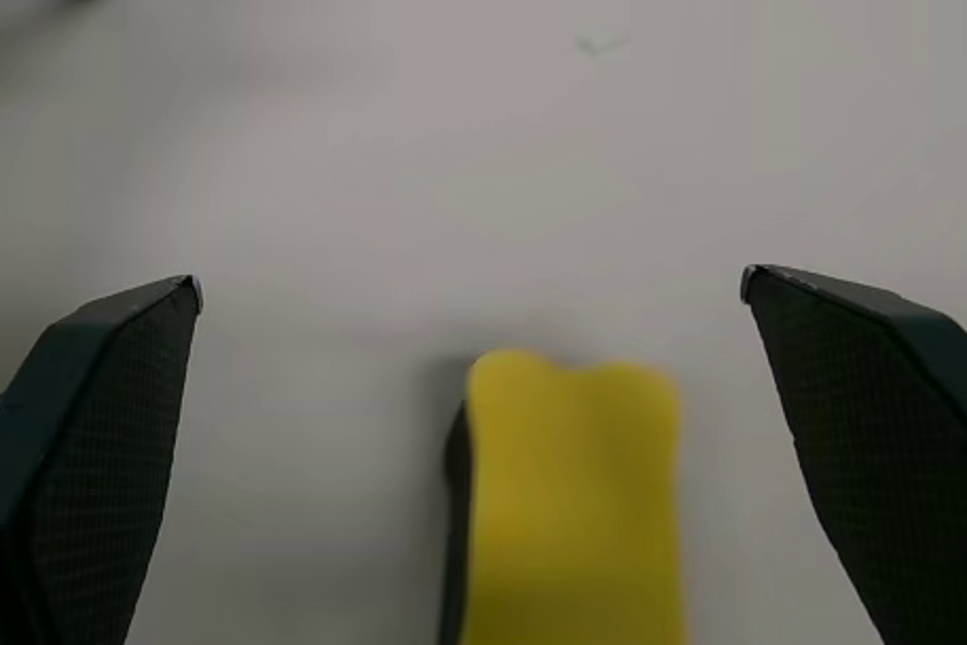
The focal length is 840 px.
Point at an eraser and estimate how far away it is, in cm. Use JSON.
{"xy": [568, 538], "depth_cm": 12.0}
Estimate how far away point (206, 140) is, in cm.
17.0
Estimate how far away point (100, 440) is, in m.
0.071
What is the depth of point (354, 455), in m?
0.136
